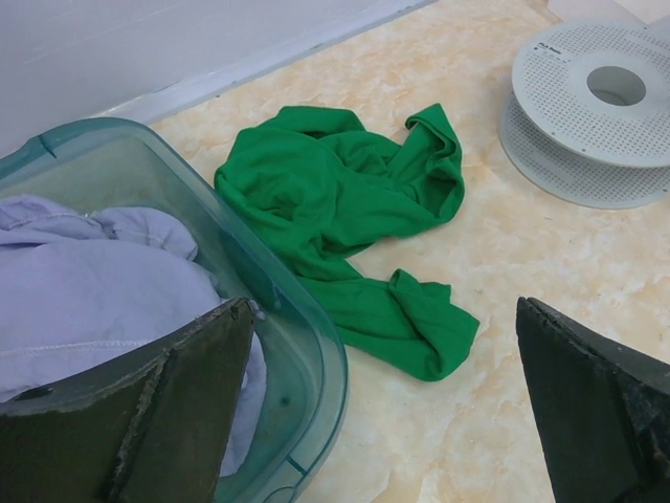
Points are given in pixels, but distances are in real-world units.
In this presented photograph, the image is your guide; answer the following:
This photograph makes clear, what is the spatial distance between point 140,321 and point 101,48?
317 millimetres

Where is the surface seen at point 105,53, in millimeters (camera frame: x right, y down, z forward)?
(-238, -206, 496)

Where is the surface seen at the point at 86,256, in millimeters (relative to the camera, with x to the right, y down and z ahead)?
(-187, 4, 363)

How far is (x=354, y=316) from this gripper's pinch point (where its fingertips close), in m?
0.220

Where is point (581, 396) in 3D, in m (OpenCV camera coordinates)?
(0.054, 0.032, 0.094)

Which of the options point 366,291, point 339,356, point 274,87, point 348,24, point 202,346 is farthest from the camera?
point 348,24

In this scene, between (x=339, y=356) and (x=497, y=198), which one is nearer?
(x=339, y=356)

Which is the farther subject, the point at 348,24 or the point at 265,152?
the point at 348,24

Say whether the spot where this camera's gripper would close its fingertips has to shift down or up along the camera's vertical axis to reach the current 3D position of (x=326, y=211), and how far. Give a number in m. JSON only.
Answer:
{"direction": "up", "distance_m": 0.053}

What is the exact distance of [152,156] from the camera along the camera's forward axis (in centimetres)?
40.2

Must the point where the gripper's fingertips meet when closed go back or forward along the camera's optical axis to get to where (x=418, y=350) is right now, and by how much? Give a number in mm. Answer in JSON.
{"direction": "forward", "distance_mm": 194}

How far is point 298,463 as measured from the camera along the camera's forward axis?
10.46 inches

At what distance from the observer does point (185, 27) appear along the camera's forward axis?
51.2 centimetres

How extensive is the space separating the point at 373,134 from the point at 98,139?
0.248m

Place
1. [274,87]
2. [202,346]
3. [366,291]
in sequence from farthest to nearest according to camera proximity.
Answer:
[274,87], [366,291], [202,346]

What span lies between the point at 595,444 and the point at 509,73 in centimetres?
51.8

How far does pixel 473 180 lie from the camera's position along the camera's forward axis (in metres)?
0.446

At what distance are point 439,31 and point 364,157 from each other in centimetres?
25.5

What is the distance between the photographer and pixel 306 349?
373mm

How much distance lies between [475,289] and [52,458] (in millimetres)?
363

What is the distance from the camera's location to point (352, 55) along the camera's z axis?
55.9 cm

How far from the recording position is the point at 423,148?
0.441 m

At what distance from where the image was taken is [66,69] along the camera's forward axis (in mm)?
491

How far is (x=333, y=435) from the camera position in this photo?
27.3 centimetres

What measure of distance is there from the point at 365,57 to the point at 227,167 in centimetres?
26.9

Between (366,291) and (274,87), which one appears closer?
(366,291)

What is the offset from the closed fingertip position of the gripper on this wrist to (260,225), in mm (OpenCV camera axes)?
(-72, -39, 205)
